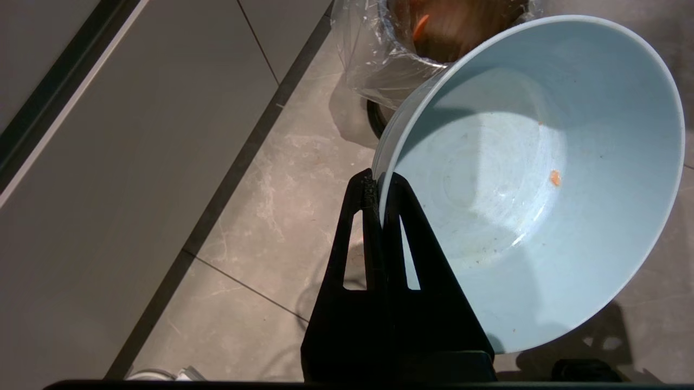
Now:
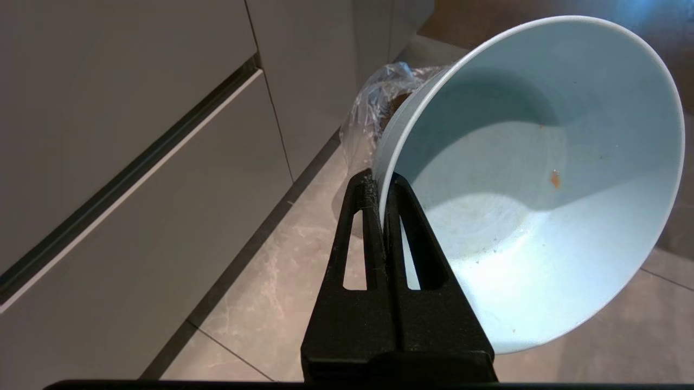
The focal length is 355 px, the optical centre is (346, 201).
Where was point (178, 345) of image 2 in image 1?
[177, 275]
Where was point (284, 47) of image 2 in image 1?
out of view
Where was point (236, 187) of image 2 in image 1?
[202, 107]
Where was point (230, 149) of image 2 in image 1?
[179, 60]
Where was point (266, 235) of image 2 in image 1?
[255, 149]
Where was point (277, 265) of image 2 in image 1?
[272, 183]
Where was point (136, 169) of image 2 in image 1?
[36, 117]
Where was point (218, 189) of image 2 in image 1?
[177, 116]
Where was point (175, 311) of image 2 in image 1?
[161, 255]
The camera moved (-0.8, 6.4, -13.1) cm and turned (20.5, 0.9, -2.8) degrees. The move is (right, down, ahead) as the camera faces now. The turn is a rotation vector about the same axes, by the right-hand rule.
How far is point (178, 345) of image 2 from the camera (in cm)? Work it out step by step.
In image 1: (177, 275)
Lens distortion: small
Without the rotation = (177, 275) rotated by (-20.5, -0.9, 2.8) degrees = (136, 416)
Disparity in y = 416 - 345 = 71 px
Pixels from centre = 416 - 201 = 215 px
Depth = (focal length * move down - pixels from centre * move ahead) / disparity = (355 * 6.4 - 215 * (-13.1)) / 71 = (2272 - (-2816.5)) / 71 = 5088.5 / 71 = 71.7 cm
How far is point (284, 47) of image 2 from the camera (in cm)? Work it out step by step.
In image 1: out of view, so can't triangulate
Estimated depth ≈ 57.6 cm
